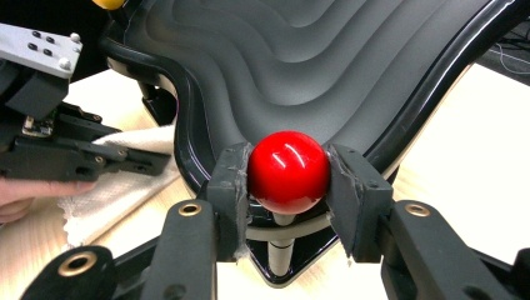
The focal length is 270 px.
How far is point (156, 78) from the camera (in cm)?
20.6
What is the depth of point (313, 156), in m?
0.094
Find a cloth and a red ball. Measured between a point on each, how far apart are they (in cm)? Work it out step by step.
Cloth: at (96, 209), depth ≈ 23.7 cm
Red ball: at (288, 160), depth ≈ 9.1 cm
Gap in the image plane ≈ 16.2 cm
Depth gap = 23.7 - 9.1 = 14.6 cm
Straight-line distance = √(gap in the image plane² + depth gap²) = √(16.2² + 14.6²) = 21.8 cm
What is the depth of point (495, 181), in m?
0.258
